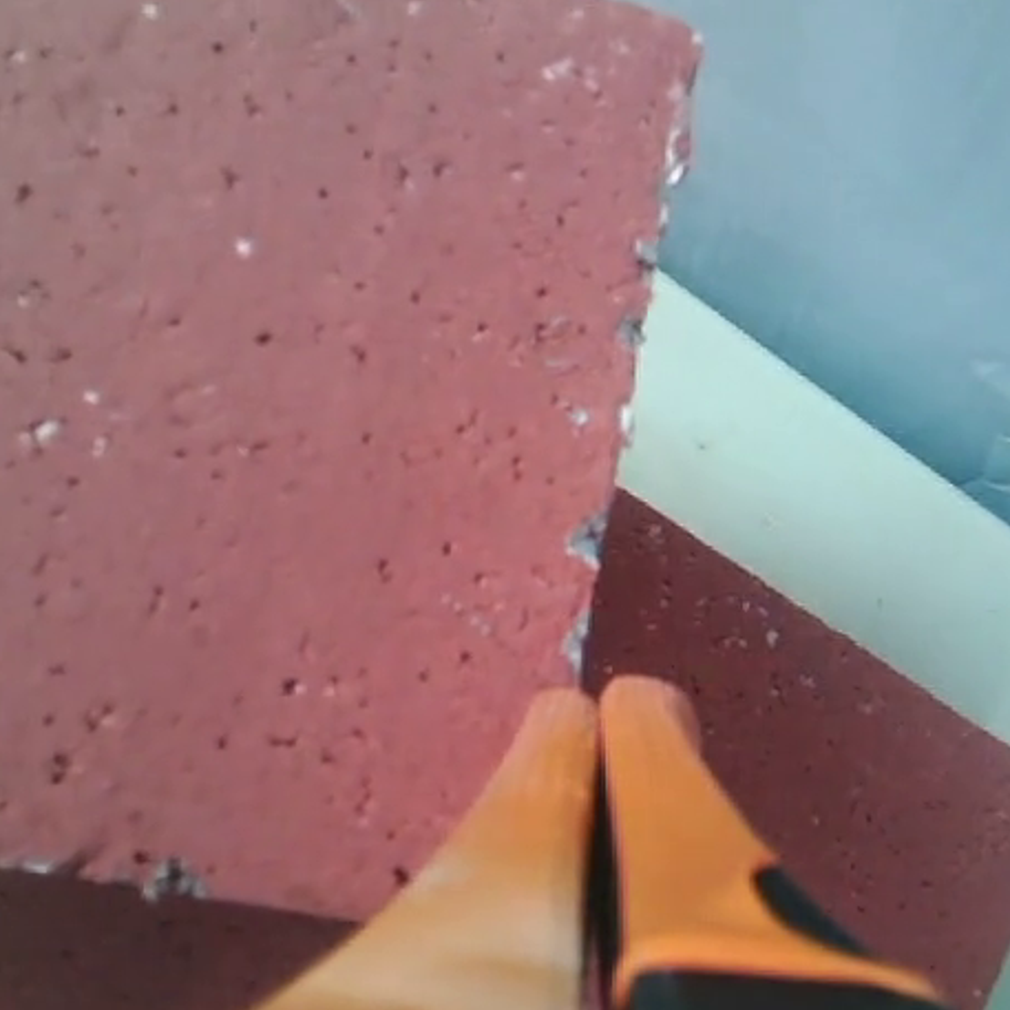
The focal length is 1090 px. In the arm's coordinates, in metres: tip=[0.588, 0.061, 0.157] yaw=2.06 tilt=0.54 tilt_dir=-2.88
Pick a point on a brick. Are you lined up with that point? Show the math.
Brick: pixel (918, 827)
Going straight down, the gripper lands at: (503, 708)
Gap right in the picture ≈ 0.096 m
Gap up in the picture ≈ -0.025 m
Picture right, in the arm's axes = (cos(yaw), sin(yaw)) = (cos(2.06), sin(2.06)) = (-0.470, 0.883)
Picture up, in the arm's axes = (-sin(yaw), cos(yaw)) = (-0.883, -0.470)
Move = gap right × picture right + gap up × picture up = 0.096 × (-0.470, 0.883) + (-0.025) × (-0.883, -0.470) = (-0.023, 0.097) m
Target = tip + move = (0.588, 0.061) + (-0.023, 0.097) = (0.565, 0.158) m
Distance to move = √((-0.023)² + 0.097²) = 0.100 m
Lined up (within 0.02 m)? 0.100 ≥ 0.02, so no
